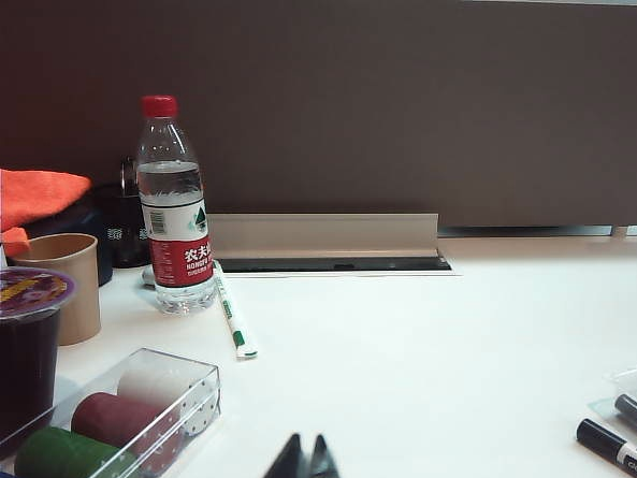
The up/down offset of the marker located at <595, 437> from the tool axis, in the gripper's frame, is 20.3 centimeters down.
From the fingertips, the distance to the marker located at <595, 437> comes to 32.8 centimeters.
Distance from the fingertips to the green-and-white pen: 38.5 centimeters.
